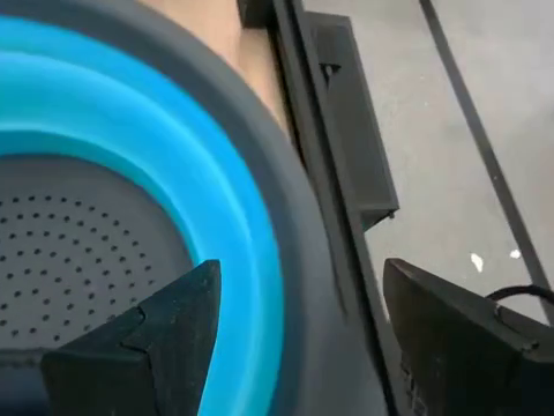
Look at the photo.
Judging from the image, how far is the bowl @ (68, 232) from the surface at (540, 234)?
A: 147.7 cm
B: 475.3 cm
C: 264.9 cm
A
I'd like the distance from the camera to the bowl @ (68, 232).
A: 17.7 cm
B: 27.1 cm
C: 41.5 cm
A
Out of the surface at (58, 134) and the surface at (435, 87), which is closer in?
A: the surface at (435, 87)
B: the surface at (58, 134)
B
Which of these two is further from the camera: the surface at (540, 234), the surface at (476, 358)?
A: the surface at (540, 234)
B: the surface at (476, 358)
A
